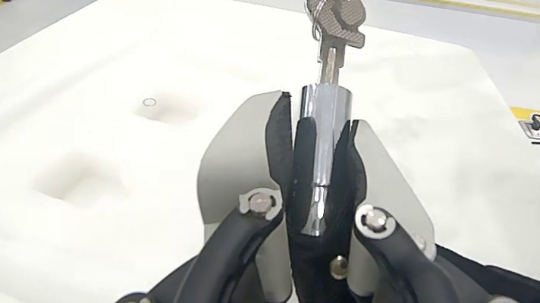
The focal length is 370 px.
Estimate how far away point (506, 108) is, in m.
0.469
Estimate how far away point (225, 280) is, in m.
0.076
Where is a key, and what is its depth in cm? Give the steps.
Position in the image: (335, 20)
Edge pixels: (312, 30), (364, 20)
Apparent size = √((364 − 312)² + (30 − 20)²) = 53 px
Physical size ≈ 2.0 cm
Depth = focal length × physical size / apparent size = 370 × 2.0 / 53 = 14.0 cm
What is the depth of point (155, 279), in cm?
17.8
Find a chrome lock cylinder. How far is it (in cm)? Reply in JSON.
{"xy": [318, 155], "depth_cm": 11.5}
